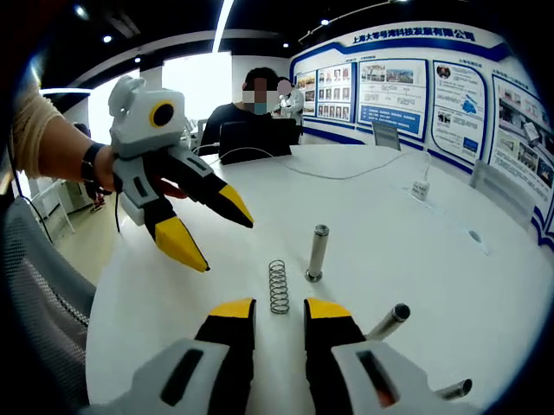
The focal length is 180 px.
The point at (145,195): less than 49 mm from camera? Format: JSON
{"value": false}
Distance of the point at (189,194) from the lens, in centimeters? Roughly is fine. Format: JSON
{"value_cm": 18}
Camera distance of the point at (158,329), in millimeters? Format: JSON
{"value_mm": 106}
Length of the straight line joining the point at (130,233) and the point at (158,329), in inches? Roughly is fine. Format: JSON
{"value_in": 7}
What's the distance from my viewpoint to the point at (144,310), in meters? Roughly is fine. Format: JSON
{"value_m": 0.12}
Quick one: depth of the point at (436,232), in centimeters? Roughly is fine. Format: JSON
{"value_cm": 22}
